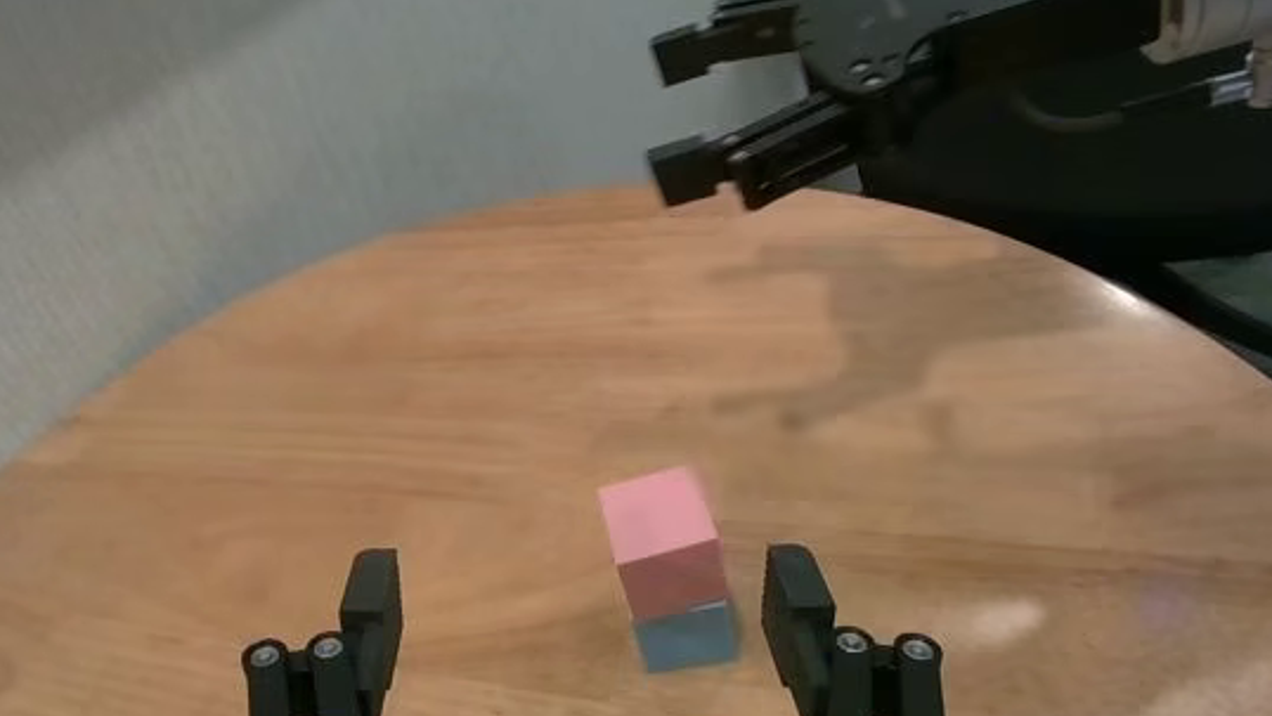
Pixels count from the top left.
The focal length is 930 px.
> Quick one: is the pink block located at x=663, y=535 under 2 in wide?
Yes.
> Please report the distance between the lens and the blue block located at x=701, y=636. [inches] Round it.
11 in.
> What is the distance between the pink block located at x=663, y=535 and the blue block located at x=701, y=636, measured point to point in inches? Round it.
2 in.
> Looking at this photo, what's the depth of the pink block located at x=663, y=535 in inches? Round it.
10 in.
